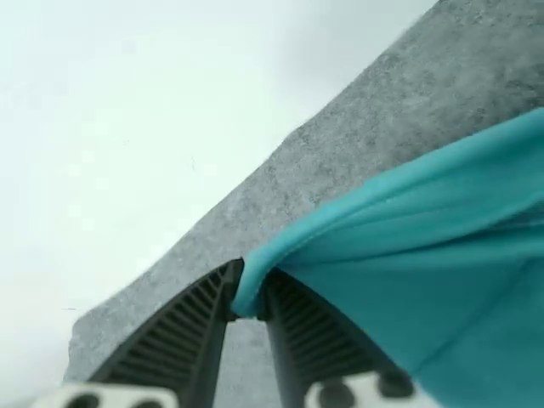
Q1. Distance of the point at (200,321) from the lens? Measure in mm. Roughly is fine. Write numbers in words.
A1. One hundred two millimetres

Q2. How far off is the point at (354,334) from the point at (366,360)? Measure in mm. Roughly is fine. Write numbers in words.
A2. Nine millimetres

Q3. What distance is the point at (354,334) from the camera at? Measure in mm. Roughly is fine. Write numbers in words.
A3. Ninety-five millimetres

